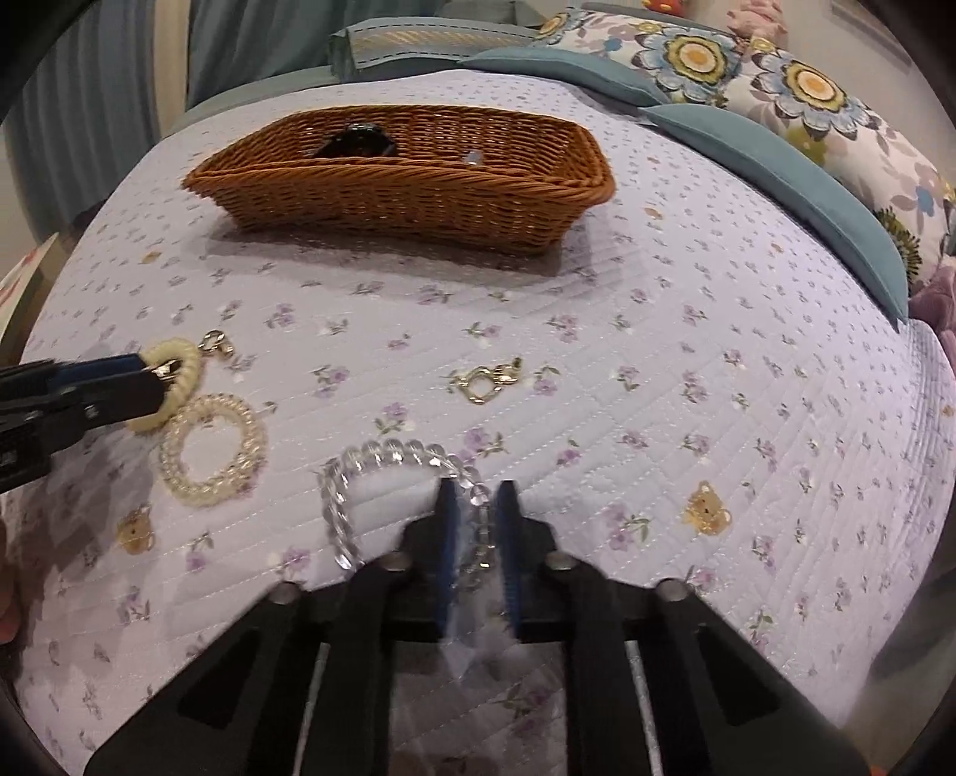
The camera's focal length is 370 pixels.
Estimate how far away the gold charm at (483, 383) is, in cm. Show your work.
Physical size ≈ 2.9 cm
Opposite edges: (461, 393), (521, 368)
Size in the image = √((521 − 461)² + (393 − 368)²) = 65 px
Distance from the camera = focal length × physical size ÷ size in the image = 370 × 2.9 ÷ 65 = 16.5 cm
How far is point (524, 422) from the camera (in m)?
0.143
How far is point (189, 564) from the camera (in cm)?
9.1
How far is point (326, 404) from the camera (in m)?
0.140
